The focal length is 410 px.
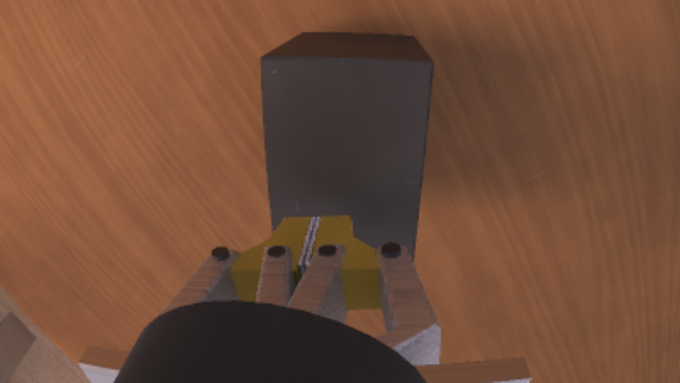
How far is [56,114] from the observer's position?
208 mm

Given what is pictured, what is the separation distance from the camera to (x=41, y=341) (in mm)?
1560

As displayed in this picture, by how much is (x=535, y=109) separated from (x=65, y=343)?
42.5 cm

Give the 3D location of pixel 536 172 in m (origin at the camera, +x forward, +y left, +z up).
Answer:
(0.202, -0.105, 0.011)

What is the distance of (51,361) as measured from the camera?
5.366 ft

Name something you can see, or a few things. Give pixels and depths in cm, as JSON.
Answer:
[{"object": "box", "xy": [348, 131], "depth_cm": 12.3}]

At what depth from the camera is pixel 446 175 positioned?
0.682 ft

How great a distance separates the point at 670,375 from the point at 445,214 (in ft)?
1.08

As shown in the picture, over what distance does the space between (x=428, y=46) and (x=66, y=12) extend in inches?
7.71

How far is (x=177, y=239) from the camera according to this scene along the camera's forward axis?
242mm

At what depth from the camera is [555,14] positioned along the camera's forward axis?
0.16 m

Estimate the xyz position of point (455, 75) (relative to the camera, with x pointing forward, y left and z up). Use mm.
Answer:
(183, -53, 55)

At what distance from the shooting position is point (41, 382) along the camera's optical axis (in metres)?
1.77

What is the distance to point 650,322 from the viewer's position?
251mm
